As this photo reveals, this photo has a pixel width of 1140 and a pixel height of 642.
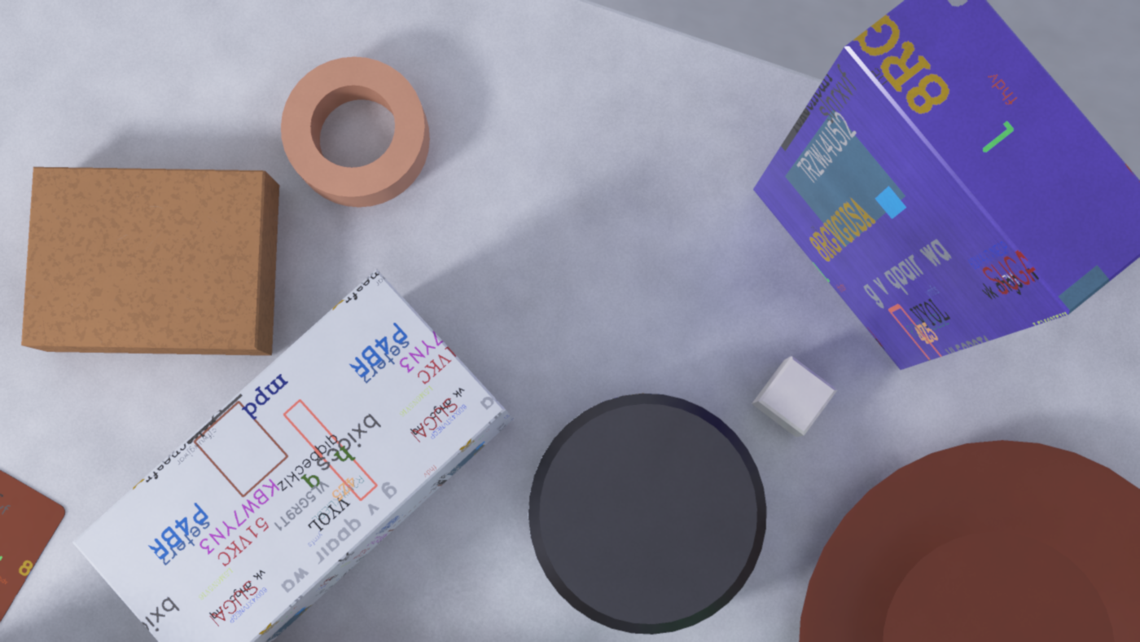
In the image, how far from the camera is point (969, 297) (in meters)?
0.386

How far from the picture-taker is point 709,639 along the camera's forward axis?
1.609 ft

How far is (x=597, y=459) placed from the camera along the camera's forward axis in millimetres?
463

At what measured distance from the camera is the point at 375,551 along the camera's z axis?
494mm

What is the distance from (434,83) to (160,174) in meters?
0.110

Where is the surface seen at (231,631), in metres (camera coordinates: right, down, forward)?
(-0.110, 0.101, 0.424)

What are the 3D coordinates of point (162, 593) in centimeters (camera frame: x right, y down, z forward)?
(-13.3, 8.9, 42.6)

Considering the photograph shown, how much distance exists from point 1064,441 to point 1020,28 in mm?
478

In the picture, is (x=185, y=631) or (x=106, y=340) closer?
(x=185, y=631)

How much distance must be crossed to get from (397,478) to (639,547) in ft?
0.298

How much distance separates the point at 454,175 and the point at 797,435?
0.166 metres

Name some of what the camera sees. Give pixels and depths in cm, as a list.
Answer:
- box (151, 261): 48.1 cm

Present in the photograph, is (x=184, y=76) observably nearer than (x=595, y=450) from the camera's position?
No

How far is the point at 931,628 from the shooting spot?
0.487m

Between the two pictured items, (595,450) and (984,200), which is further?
(595,450)

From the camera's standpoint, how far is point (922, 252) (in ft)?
1.295

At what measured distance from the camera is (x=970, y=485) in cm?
48.5

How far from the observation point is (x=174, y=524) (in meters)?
0.428
